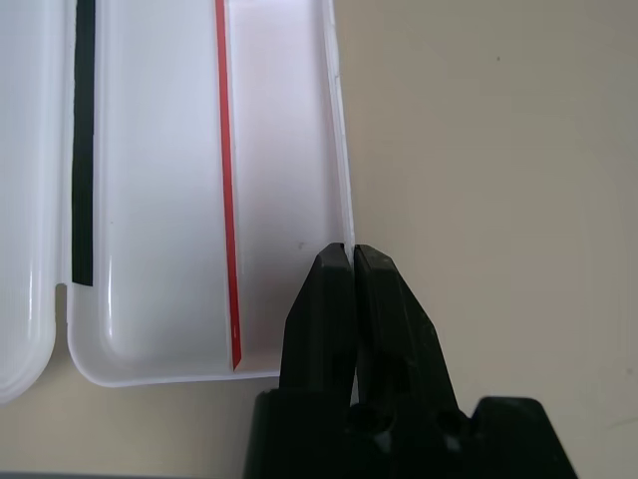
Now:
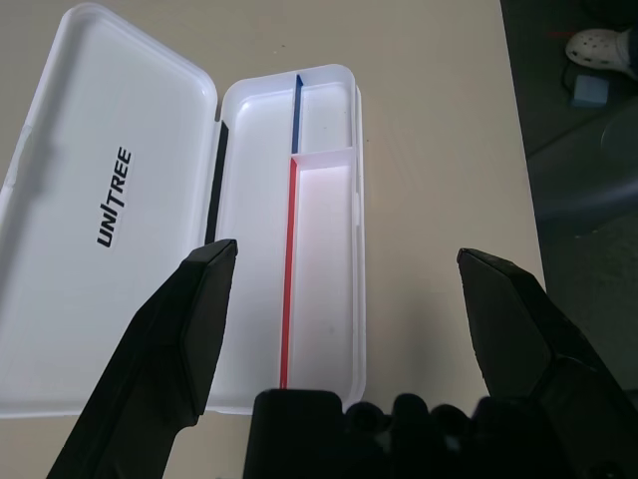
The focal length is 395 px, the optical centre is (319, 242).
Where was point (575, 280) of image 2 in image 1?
hidden
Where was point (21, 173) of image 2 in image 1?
out of view
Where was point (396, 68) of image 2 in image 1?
out of view
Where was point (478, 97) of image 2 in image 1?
out of view
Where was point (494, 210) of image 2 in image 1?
out of view
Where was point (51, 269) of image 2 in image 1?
out of view
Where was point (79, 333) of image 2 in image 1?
out of view
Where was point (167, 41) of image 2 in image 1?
out of view
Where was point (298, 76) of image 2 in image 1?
out of view
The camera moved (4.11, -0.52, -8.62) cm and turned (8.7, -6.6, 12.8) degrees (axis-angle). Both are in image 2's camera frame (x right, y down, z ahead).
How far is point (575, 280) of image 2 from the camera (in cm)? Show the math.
Match in image 1: hidden, so can't triangulate
Depth by eye ≈ 91.6 cm
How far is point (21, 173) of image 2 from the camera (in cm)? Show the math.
Match in image 1: out of view, so can't triangulate
Depth by eye ≈ 16.2 cm
